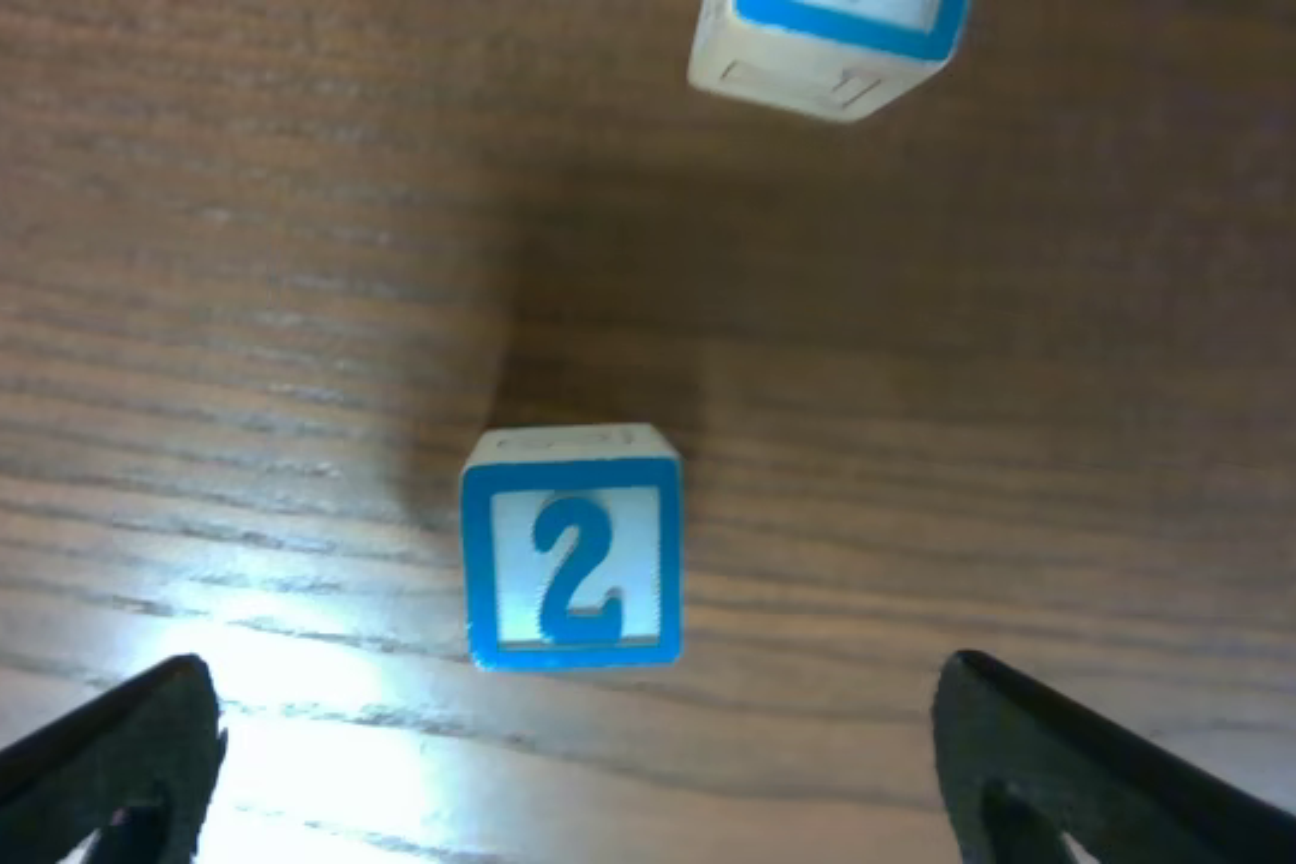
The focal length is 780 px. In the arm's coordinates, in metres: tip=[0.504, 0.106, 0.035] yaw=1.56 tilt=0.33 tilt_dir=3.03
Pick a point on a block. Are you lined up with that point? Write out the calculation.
Block: pixel (570, 488)
Spot straight below the gripper: (562, 672)
Error right in the image ≈ 0.002 m
Error up in the image ≈ 0.026 m
Image right, in the arm's axes = (cos(yaw), sin(yaw)) = (cos(1.56), sin(1.56)) = (0.011, 1.000)
Image up, in the arm's axes = (-sin(yaw), cos(yaw)) = (-1.000, 0.011)
Move = error right · image right + error up · image up = 0.002 · (0.011, 1.000) + 0.026 · (-1.000, 0.011) = (-0.026, 0.002) m
Goal = tip + move = (0.504, 0.106) + (-0.026, 0.002) = (0.478, 0.108) m
Distance to move = √((-0.026)² + 0.002²) = 0.026 m
Lined up (within 0.02 m)? 0.026 ≥ 0.02, so no
